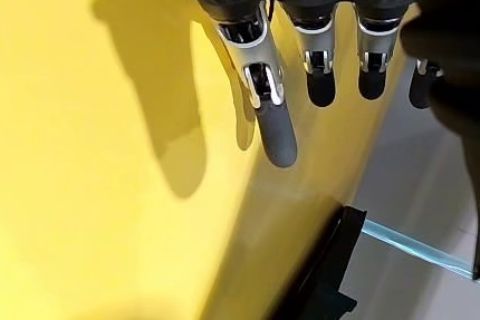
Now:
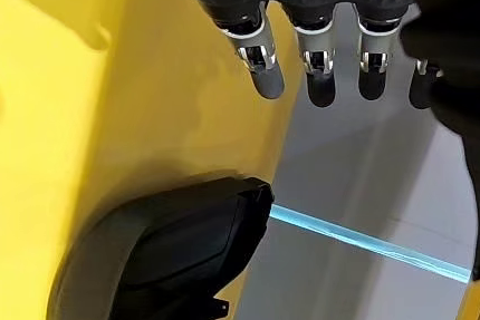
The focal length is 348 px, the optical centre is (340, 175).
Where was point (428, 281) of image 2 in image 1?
out of view
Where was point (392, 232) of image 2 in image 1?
[456, 243]
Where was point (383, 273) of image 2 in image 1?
[441, 285]
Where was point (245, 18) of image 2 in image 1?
on the gripper
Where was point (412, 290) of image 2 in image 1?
[471, 306]
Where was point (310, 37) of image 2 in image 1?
on the gripper
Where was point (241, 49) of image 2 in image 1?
on the gripper
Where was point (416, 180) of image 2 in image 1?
out of view
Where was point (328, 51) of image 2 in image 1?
on the gripper
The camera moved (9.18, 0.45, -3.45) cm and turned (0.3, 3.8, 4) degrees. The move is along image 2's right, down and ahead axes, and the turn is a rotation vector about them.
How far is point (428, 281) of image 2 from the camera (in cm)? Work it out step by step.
In image 1: out of view, so can't triangulate
Depth by eye ≈ 85.5 cm
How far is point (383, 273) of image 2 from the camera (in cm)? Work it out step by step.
In image 1: (441, 285)
Lens distortion: small
Without the rotation = (441, 285) rotated by (-0.3, -3.8, -4) degrees = (424, 279)
Disparity in x = 424 − 383 = 41 px
Pixels from centre = 424 − 340 = 84 px
Depth = (focal length × move right − pixels from centre × move ahead) / disparity = (348 × 9.18 − 84 × (-3.45)) / 41 = (3194.64 − (-289.8)) / 41 = 3484.44 / 41 = 85.0 cm
